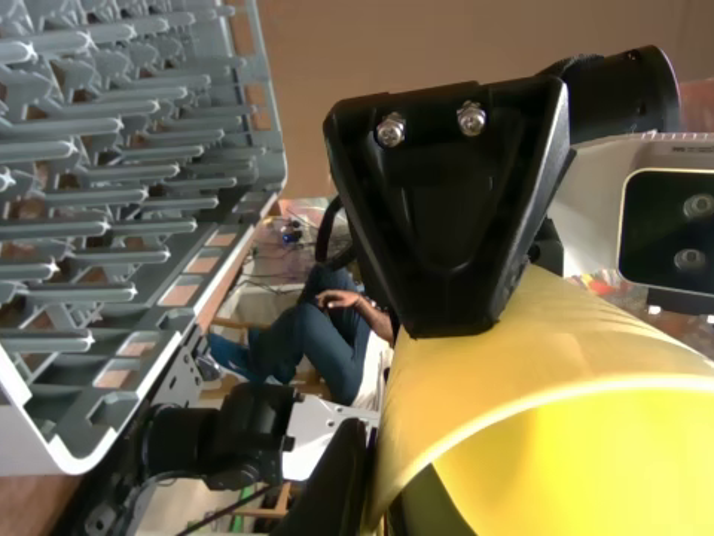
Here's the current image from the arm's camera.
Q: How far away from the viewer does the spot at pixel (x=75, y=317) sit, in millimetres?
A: It's about 389 millimetres away.
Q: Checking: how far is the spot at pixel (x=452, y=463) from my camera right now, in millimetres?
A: Around 118 millimetres.
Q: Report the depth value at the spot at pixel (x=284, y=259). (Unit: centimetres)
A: About 289.1 centimetres.
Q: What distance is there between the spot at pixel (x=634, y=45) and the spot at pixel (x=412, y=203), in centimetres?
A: Around 76.2 centimetres.
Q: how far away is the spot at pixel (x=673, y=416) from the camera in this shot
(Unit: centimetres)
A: Around 10.0 centimetres.
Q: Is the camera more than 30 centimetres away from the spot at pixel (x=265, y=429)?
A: yes
